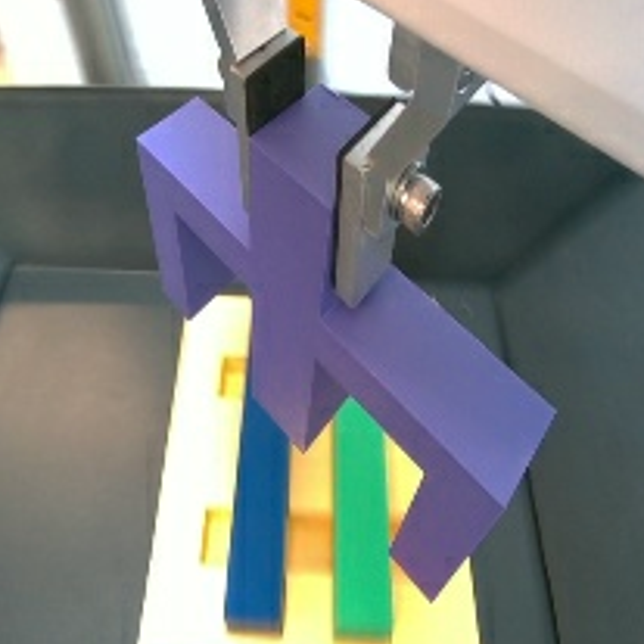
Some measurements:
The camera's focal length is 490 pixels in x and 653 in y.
For this image, determine the depth of the spot at (514, 542).
a: 26 centimeters
b: 17 centimeters
c: 41 centimeters
d: 11 centimeters
Answer: c
Depth to the spot at (561, 561), please.
a: 18 centimeters
b: 39 centimeters
Answer: b
Let me know the depth of the spot at (337, 213).
a: 12 centimeters
b: 3 centimeters
c: 6 centimeters
d: 24 centimeters
Answer: a
